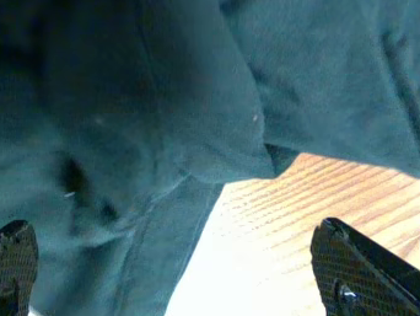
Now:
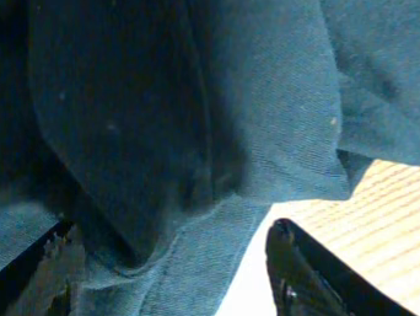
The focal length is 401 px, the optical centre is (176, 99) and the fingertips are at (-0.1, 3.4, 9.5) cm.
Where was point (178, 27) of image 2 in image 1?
[138, 55]
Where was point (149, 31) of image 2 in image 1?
[120, 56]
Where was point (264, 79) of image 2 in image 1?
[199, 86]
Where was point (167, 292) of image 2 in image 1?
[144, 252]
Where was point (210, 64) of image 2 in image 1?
[161, 76]
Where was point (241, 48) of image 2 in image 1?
[180, 65]
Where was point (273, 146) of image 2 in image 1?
[211, 135]
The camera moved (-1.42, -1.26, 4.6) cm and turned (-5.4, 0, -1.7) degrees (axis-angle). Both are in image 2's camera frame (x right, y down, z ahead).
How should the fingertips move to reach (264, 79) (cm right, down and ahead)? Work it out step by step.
Same point in image 1: (199, 86)
Lens distortion: small
Corrected for the turn = (199, 86) rotated by (5.4, 0, 1.7) degrees = (200, 49)
Disparity in x = 200 - 264 = -64 px
Pixels from centre = 200 - 176 = 24 px
Depth = (focal length · move right - pixels from centre · move ahead) / disparity = (401 · (-1.42) - 24 · 4.6) / (-64) = (-569.42 - 110.4) / (-64) = -679.82 / (-64) = 10.6 cm
Right of the camera = (x - centre x) · depth / focal length = (264 - 176) · 10.6 / 401 = 2.3 cm
Down from the camera = (y - centre y) · depth / focal length = (79 - 99) · 10.6 / 401 = -0.5 cm
From the fingertips = (right, down, depth) - fingertips = (2.3, -0.5, 10.6) - (-0.1, 3.4, 9.5) = (2.4, -3.9, 1.1) cm
If I closed now, would that point be between the fingertips? no
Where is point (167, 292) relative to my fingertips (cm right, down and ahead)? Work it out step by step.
Same point in image 1: (144, 252)
Lens distortion: small
Corrected for the turn = (144, 252) rotated by (5.4, 0, 1.7) degrees = (141, 209)
Disparity in y = 209 - 292 = -83 px
Pixels from centre = 209 - 99 = 110 px
Depth = (focal length · move down - pixels from centre · move ahead) / disparity = (401 · (-1.26) - 110 · 4.6) / (-83) = (-505.26 - 506) / (-83) = -1011.26 / (-83) = 12.2 cm
Right of the camera = (x - centre x) · depth / focal length = (167 - 176) · 12.2 / 401 = -0.3 cm
Down from the camera = (y - centre y) · depth / focal length = (292 - 99) · 12.2 / 401 = 5.9 cm
From the fingertips = (right, down, depth) - fingertips = (-0.3, 5.9, 12.2) - (-0.1, 3.4, 9.5) = (-0.2, 2.5, 2.7) cm
If I closed now, would that point be between the fingertips? no
